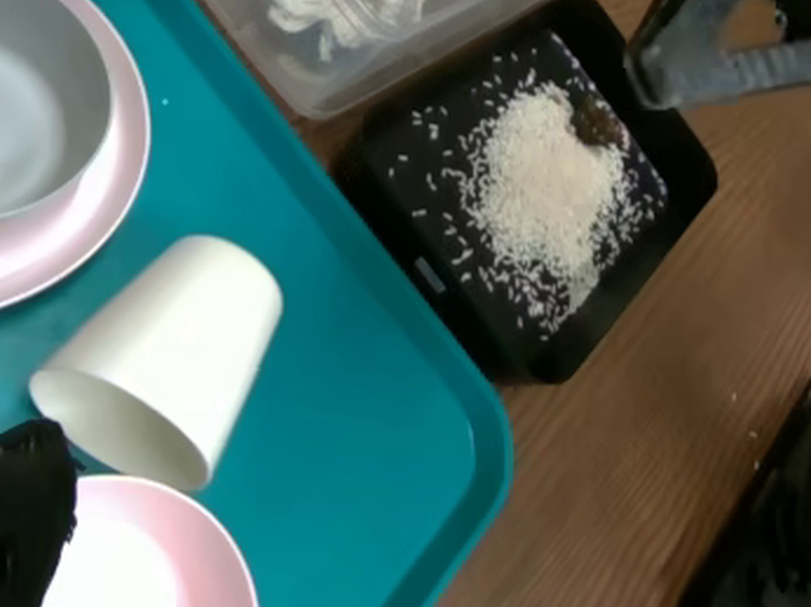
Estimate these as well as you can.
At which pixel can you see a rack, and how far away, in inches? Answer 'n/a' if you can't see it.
n/a

